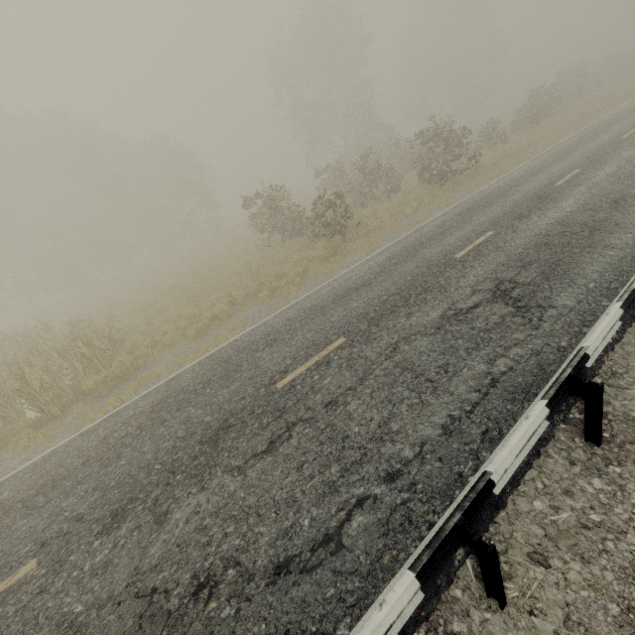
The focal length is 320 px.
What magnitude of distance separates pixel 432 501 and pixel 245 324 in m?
7.96

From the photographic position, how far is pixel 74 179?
3108 centimetres

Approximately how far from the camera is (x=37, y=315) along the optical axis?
29.7 metres

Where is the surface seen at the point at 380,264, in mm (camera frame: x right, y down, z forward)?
(2022, -1703, 10188)

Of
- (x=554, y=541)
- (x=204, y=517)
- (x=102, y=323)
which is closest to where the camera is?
(x=554, y=541)

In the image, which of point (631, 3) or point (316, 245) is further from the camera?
point (631, 3)

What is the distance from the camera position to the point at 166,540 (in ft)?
13.1

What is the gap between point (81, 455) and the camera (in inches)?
253

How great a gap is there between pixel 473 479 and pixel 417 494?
24.8 inches

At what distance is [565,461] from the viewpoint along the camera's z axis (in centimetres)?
341

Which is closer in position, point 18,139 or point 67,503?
point 67,503

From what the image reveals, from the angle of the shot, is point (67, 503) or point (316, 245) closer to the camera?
point (67, 503)

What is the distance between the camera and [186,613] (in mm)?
3209

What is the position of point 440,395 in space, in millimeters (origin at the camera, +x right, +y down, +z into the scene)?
(1765, 1122, 4574)

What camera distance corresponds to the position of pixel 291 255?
1570cm

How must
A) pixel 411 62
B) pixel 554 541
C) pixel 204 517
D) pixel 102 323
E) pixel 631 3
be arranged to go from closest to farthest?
pixel 554 541
pixel 204 517
pixel 102 323
pixel 411 62
pixel 631 3

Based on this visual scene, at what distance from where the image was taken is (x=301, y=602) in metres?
2.99

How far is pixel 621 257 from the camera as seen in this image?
6051 millimetres

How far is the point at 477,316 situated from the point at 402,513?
3887mm

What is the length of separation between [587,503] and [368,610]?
90.6 inches

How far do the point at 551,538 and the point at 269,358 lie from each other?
546 centimetres
